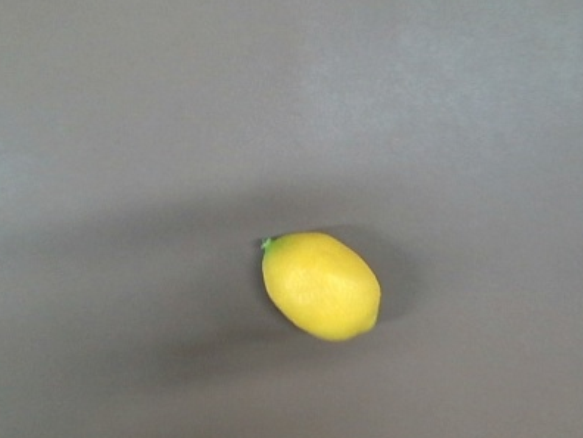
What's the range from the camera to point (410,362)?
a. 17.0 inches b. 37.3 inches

a

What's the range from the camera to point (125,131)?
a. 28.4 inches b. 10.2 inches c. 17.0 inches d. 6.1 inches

c

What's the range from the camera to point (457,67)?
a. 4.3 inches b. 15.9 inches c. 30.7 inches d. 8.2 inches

b

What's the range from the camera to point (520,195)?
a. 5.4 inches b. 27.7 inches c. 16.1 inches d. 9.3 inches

c

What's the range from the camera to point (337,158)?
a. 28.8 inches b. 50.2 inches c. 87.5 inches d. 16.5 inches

d

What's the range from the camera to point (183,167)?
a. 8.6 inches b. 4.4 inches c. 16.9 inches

c

